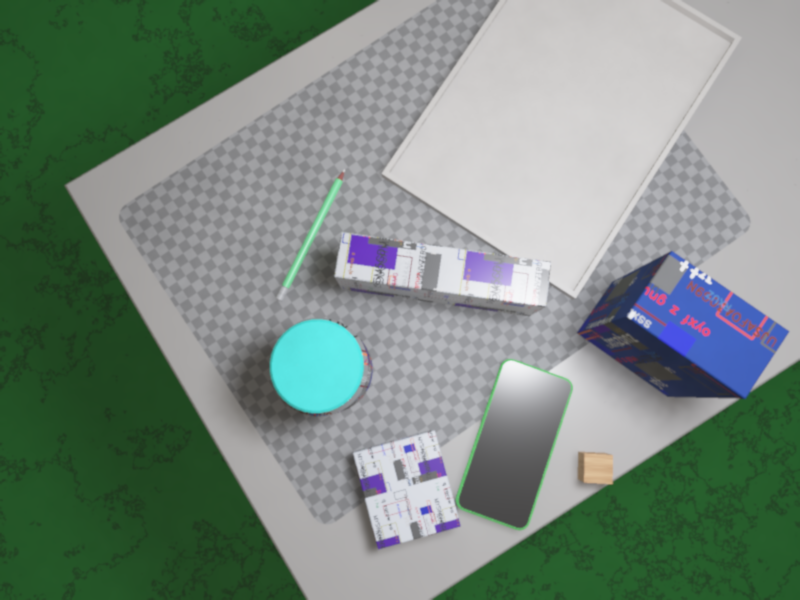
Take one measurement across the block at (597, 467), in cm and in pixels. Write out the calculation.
Physical span ≈ 2.9 cm
Edges: (578, 467), (612, 467)
Span in pixels = 612 - 578 = 34 px
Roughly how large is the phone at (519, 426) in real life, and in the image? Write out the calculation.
Physical span ≈ 14.1 cm
Edges: (489, 519), (539, 369)
Span in pixels = sqrt((539 - 489)^2 + (519 - 369)^2) = 158 px
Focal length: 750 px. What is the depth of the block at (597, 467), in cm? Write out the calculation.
Distance = focal length * physical span / span in pixels = 750 * 2.9 / 34 = 64.0 cm
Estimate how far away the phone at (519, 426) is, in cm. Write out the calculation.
Distance = focal length * physical span / span in pixels = 750 * 14.1 / 158 = 66.9 cm
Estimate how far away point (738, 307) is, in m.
0.537
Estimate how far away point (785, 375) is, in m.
1.473
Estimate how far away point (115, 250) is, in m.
0.704
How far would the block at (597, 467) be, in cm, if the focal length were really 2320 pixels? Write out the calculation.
Distance = focal length * physical span / span in pixels = 2320 * 2.9 / 34 = 197.9 cm
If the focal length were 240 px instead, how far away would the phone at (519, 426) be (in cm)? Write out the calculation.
Distance = focal length * physical span / span in pixels = 240 * 14.1 / 158 = 21.4 cm
